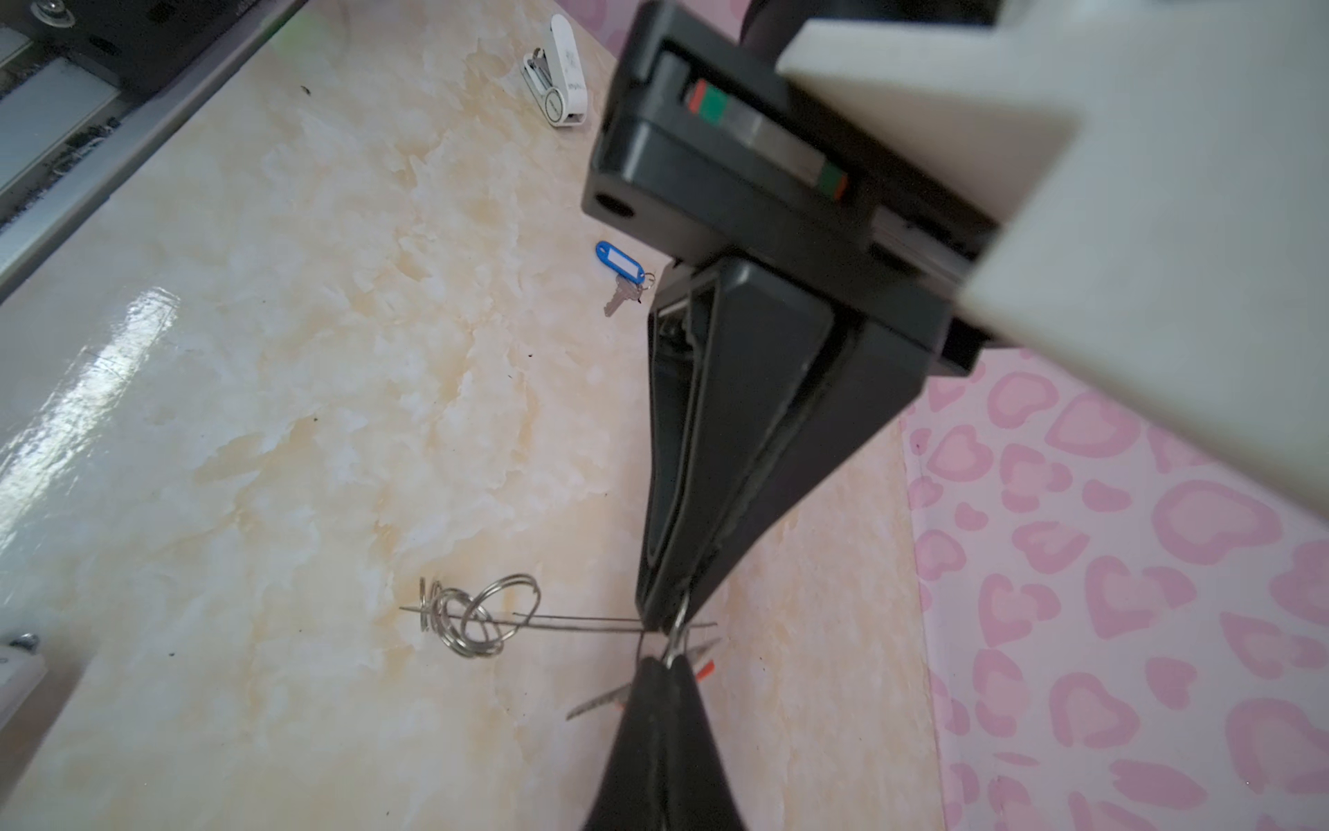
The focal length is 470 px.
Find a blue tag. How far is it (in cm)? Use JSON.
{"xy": [630, 269], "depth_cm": 40.3}
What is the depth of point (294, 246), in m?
0.253
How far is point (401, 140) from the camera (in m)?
0.311
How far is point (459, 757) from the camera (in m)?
0.230
